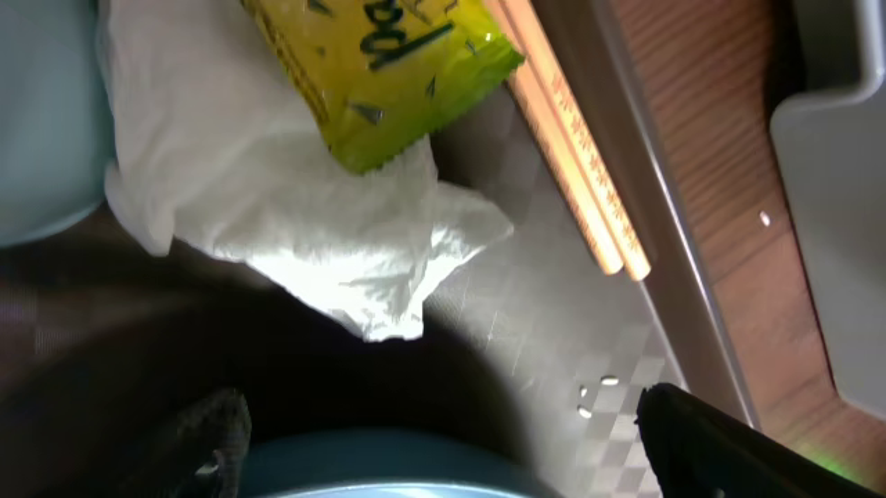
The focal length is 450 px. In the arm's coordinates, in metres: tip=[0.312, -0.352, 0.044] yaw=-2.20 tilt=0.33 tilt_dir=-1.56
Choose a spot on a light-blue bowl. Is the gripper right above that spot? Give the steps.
Light-blue bowl: at (57, 123)
Where the gripper would land: (417, 352)
Gap right in the picture ≈ -0.068 m
Gap up in the picture ≈ 0.058 m
Picture right, in the arm's axes = (cos(yaw), sin(yaw)) = (cos(-2.20), sin(-2.20)) = (-0.589, -0.808)
Picture up, in the arm's axes = (-sin(yaw), cos(yaw)) = (0.808, -0.589)
Move = gap right * picture right + gap up * picture up = -0.068 * (-0.589, -0.808) + 0.058 * (0.808, -0.589) = (0.087, 0.021) m
Goal = tip + move = (0.312, -0.352) + (0.087, 0.021) = (0.399, -0.331) m
Distance to move = sqrt(0.087^2 + 0.021^2) = 0.089 m
Lined up (within 0.02 m)? 0.089 >= 0.02, so no
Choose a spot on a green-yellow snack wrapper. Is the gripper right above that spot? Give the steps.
Green-yellow snack wrapper: at (392, 61)
Where the gripper would land: (417, 352)
Gap right in the picture ≈ -0.004 m
Gap up in the picture ≈ 0.072 m
Picture right, in the arm's axes = (cos(yaw), sin(yaw)) = (cos(-2.20), sin(-2.20)) = (-0.589, -0.808)
Picture up, in the arm's axes = (-sin(yaw), cos(yaw)) = (0.808, -0.589)
Move = gap right * picture right + gap up * picture up = -0.004 * (-0.589, -0.808) + 0.072 * (0.808, -0.589) = (0.061, -0.039) m
Goal = tip + move = (0.312, -0.352) + (0.061, -0.039) = (0.373, -0.391) m
Distance to move = sqrt(0.061^2 + (-0.039)^2) = 0.072 m
Lined up (within 0.02 m)? 0.072 >= 0.02, so no
